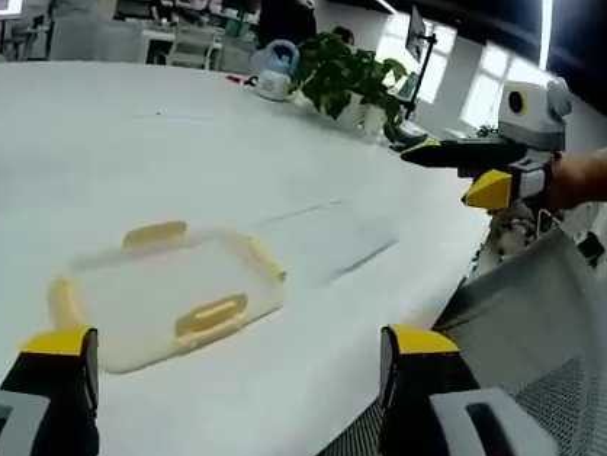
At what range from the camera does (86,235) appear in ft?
0.775

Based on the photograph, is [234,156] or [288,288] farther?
[234,156]

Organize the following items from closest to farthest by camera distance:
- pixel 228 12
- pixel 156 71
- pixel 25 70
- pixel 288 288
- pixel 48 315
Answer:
pixel 48 315 → pixel 288 288 → pixel 25 70 → pixel 156 71 → pixel 228 12

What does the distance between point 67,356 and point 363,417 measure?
20.4 centimetres

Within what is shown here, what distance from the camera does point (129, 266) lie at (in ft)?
0.768

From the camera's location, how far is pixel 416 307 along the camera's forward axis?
329 mm

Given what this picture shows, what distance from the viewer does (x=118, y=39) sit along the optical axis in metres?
1.092

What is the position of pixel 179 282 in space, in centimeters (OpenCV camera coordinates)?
(-10.4, 4.9, 24.4)

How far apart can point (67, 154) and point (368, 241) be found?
1.413 feet

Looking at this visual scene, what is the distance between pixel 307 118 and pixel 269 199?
0.560m

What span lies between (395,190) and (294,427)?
524 mm

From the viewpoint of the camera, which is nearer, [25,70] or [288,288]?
[288,288]

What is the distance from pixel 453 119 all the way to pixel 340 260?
551.2 centimetres

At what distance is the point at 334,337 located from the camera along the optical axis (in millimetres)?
258

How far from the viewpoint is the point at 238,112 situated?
28.13 inches

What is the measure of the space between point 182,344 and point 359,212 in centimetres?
34.6

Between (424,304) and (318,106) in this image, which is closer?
(424,304)

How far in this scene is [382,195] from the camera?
572mm

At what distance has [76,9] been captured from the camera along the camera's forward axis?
60.97 inches

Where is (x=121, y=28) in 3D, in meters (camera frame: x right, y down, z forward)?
(-0.867, -0.967, 1.070)

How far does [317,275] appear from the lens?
31.9 centimetres

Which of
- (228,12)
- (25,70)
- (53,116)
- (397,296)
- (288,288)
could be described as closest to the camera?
(288,288)

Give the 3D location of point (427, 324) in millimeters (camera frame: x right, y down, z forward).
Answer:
(139, 109, 310)
